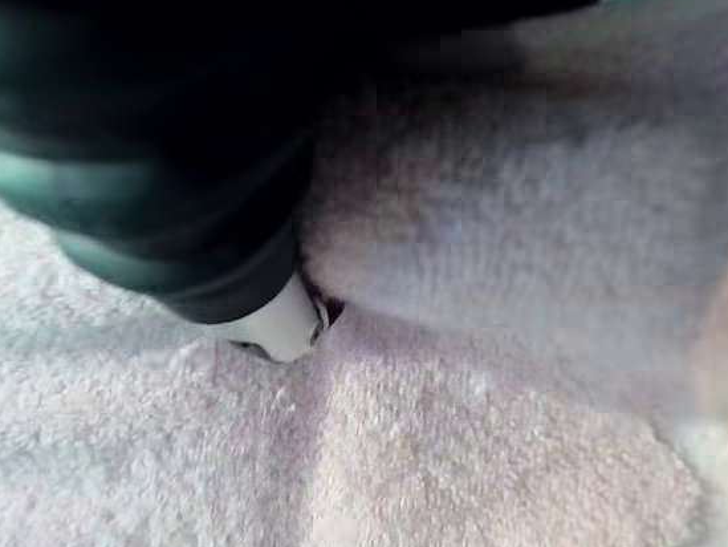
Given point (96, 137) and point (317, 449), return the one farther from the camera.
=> point (317, 449)
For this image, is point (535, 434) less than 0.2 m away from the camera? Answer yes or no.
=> yes
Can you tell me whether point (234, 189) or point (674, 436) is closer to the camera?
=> point (234, 189)
